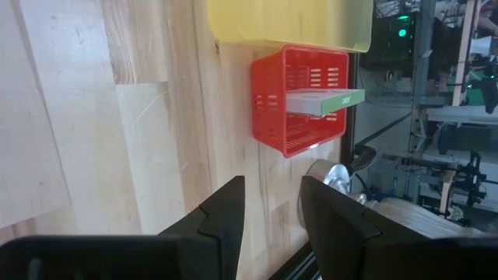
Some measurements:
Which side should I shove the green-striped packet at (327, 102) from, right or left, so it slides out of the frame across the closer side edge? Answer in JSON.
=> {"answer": "left"}
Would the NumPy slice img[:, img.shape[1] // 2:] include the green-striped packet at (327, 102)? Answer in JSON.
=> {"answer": "yes"}
